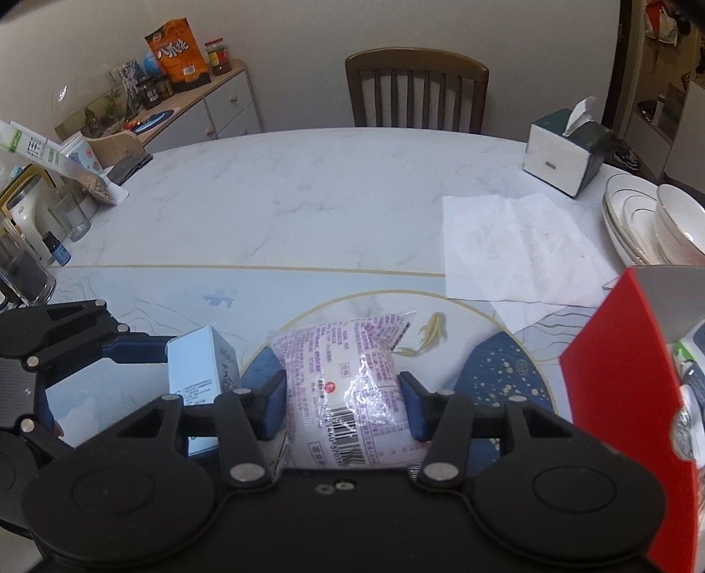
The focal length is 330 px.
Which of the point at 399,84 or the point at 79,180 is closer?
the point at 79,180

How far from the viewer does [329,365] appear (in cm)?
13.0

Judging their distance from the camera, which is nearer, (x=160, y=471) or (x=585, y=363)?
(x=160, y=471)

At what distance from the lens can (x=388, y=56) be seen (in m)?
0.804

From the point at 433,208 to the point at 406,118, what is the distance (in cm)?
85.5

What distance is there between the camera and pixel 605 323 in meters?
0.158

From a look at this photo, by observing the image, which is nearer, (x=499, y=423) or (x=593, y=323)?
(x=499, y=423)

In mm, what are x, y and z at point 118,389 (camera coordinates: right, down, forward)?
(-213, 83, 244)

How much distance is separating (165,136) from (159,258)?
0.483 m

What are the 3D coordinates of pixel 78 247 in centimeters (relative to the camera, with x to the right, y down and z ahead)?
(-44.0, -8.8, 39.9)

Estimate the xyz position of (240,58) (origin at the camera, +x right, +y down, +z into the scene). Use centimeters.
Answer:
(-37.4, -85.1, 87.9)

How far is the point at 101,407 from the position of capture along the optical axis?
233mm

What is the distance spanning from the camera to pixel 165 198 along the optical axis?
42.6cm

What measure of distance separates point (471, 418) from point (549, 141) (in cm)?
38.9

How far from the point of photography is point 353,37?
794 millimetres

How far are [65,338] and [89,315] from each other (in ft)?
0.070

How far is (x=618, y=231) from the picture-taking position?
23.6cm

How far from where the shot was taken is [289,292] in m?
0.289

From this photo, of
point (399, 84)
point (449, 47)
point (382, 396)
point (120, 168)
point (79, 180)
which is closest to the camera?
point (382, 396)

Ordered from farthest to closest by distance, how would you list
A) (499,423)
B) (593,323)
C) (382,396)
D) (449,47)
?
1. (449,47)
2. (593,323)
3. (382,396)
4. (499,423)

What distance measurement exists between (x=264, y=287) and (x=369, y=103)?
960 mm

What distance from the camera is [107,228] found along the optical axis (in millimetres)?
411

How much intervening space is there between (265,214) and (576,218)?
0.369 metres
